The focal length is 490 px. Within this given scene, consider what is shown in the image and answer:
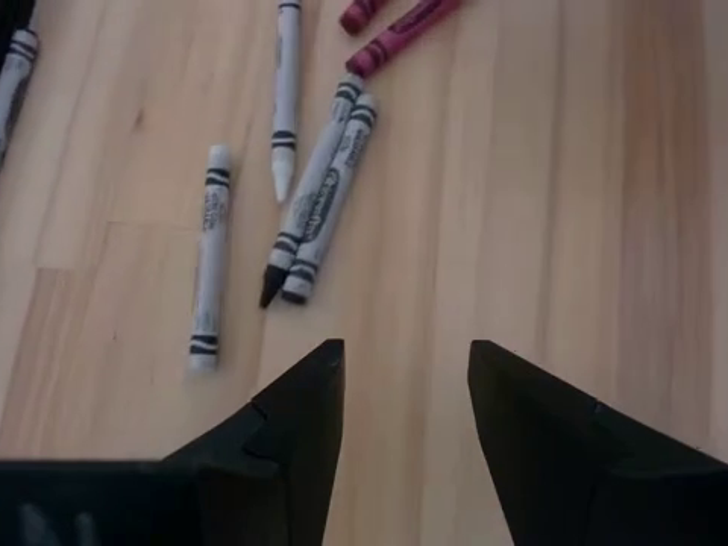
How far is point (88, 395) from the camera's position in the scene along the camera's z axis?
6.72 inches

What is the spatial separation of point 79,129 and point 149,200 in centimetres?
4.7

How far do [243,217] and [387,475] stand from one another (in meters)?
0.10

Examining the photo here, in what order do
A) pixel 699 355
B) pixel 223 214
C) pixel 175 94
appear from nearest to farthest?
pixel 699 355
pixel 223 214
pixel 175 94

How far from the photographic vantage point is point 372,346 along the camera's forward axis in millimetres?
162

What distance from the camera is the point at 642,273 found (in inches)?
6.14

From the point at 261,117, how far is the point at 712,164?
159mm

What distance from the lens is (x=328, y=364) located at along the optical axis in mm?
89

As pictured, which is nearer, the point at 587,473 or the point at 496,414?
the point at 587,473

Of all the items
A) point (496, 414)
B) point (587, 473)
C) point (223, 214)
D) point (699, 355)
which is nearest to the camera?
point (587, 473)

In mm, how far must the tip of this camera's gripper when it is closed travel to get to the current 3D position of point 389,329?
53

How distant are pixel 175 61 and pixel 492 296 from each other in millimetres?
156

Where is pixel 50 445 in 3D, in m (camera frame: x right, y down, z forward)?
(-0.107, 0.059, 0.168)

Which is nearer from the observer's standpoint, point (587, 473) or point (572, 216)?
point (587, 473)

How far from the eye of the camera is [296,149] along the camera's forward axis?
7.13 inches

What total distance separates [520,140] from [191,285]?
12.7cm

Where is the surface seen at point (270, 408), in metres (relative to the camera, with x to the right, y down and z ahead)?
(-0.013, 0.020, 0.071)

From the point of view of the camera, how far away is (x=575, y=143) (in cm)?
16.9

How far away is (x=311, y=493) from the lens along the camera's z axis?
0.07 m

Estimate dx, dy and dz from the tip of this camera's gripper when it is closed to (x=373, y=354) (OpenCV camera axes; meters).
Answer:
(-0.009, 0.007, 0.052)

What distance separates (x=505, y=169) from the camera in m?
0.17

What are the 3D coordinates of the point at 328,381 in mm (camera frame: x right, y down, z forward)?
(-6, 18, 82)

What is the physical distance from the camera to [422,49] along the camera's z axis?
0.19m

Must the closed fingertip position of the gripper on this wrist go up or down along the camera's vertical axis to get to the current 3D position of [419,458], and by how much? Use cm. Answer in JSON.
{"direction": "down", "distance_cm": 3.8}

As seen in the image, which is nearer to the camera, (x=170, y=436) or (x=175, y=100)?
(x=170, y=436)

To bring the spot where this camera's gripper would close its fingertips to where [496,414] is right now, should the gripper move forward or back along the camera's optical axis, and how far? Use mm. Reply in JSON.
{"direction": "back", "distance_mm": 20}

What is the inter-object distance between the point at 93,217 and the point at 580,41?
0.633 ft
